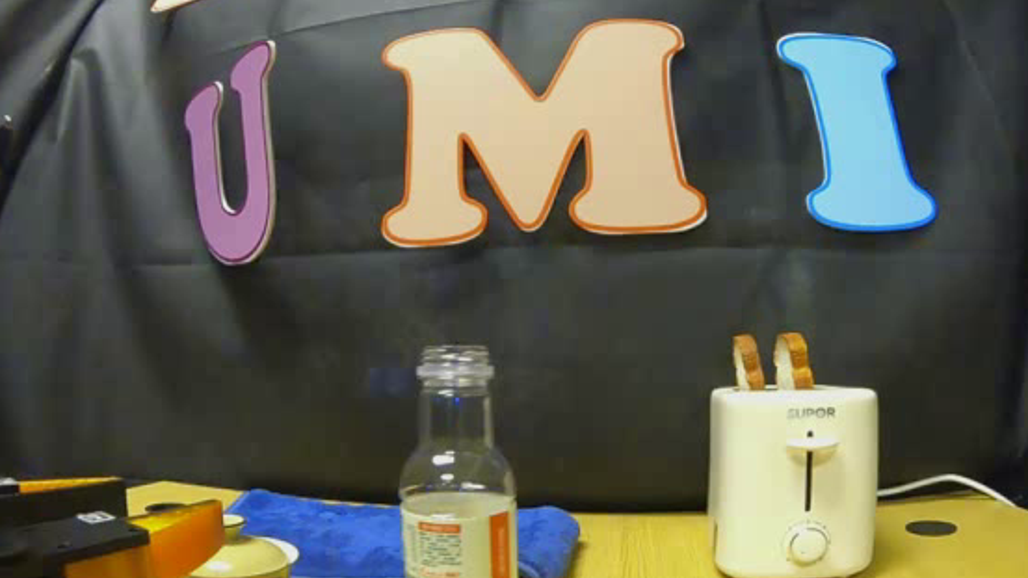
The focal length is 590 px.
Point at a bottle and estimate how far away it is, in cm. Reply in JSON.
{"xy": [452, 476], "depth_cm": 29.8}
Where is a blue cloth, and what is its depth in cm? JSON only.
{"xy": [346, 532], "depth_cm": 47.9}
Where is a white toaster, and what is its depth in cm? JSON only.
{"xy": [792, 471], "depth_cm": 40.8}
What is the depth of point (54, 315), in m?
0.61
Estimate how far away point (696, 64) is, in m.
0.62
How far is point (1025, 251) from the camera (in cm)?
55.7
